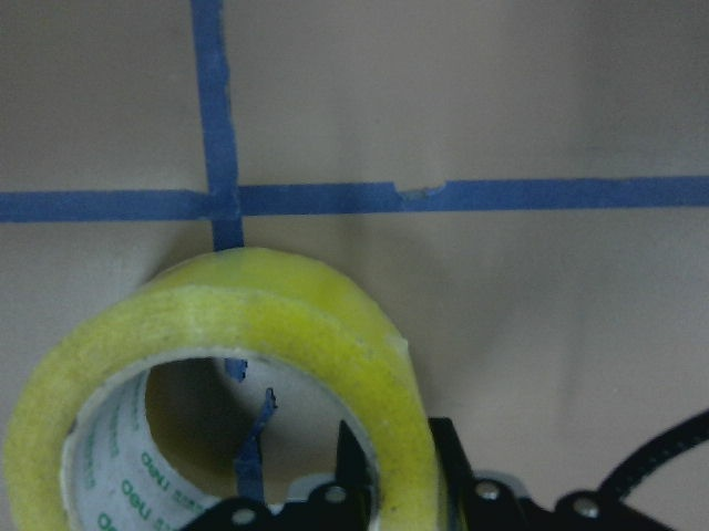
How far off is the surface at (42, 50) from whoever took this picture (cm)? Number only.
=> 15.2
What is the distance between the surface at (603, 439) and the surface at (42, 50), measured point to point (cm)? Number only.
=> 22.9
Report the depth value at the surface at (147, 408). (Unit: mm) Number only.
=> 183
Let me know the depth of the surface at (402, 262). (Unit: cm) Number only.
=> 17.1
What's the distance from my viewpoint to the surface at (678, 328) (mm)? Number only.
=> 178
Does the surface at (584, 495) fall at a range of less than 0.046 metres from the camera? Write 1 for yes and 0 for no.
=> 0
